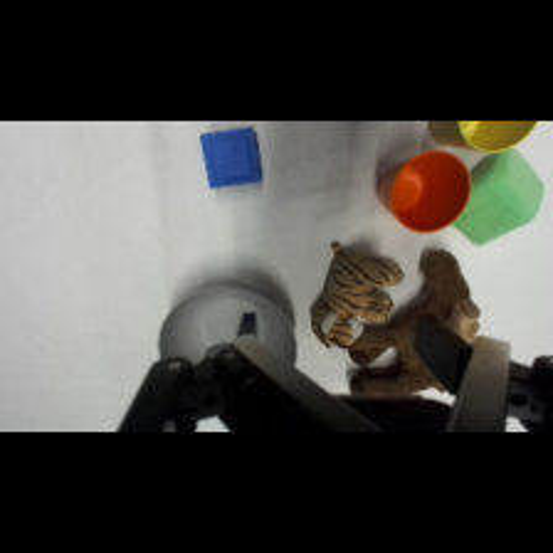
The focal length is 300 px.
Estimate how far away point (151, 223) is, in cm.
38.8
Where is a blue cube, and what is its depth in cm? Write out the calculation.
Location: (230, 156)
Opposite edges: (206, 161), (257, 154)
Size in pixels = √((257 − 206)² + (161 − 154)²) = 51 px
True size ≈ 5.5 cm
Distance = focal length × true size ÷ size in pixels = 300 × 5.5 ÷ 51 = 32.4 cm
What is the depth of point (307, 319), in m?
0.433
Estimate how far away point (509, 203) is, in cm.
33.9
